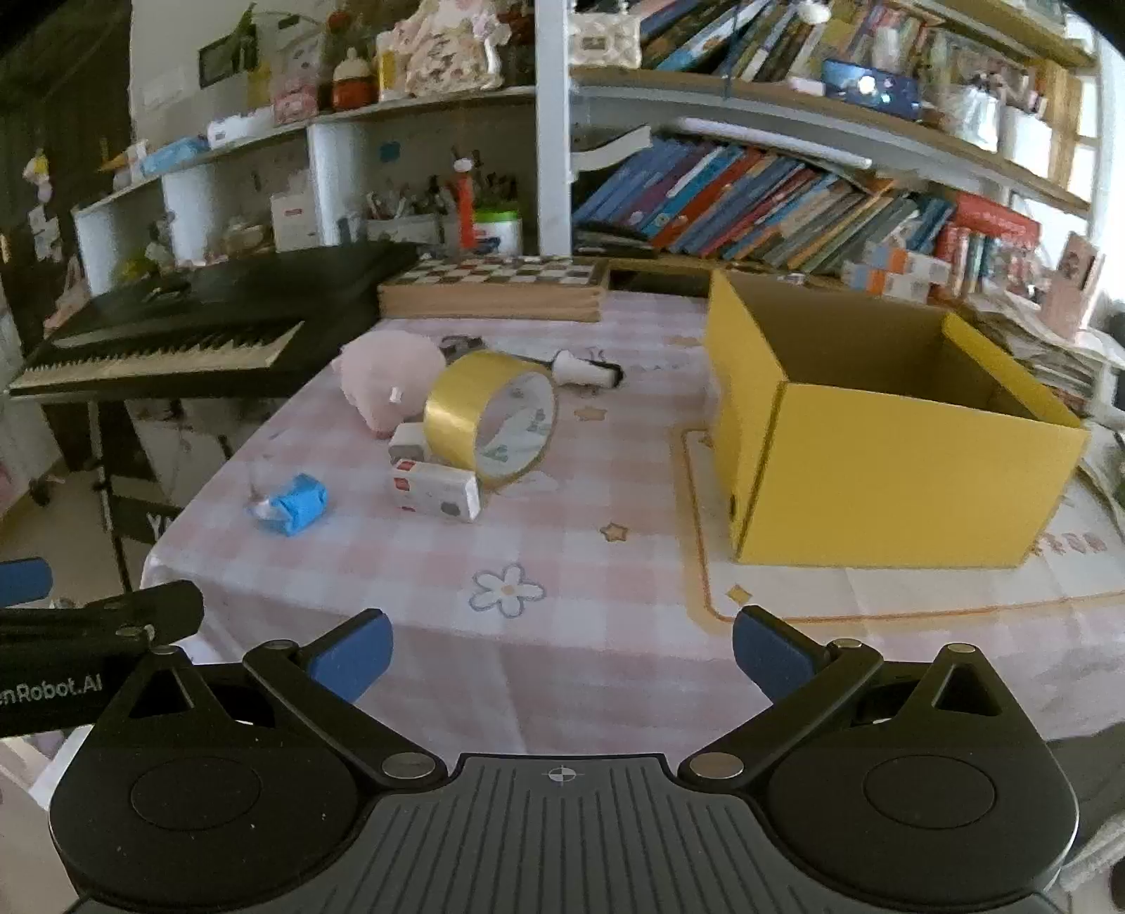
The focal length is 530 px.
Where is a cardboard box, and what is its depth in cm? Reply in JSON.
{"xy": [877, 436], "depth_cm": 22.6}
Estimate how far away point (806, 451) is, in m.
0.238
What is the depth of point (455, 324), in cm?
59.4
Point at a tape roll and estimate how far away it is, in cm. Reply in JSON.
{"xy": [501, 385], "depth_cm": 30.2}
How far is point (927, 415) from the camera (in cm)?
21.4
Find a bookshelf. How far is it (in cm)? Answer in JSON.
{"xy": [626, 87], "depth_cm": 61.1}
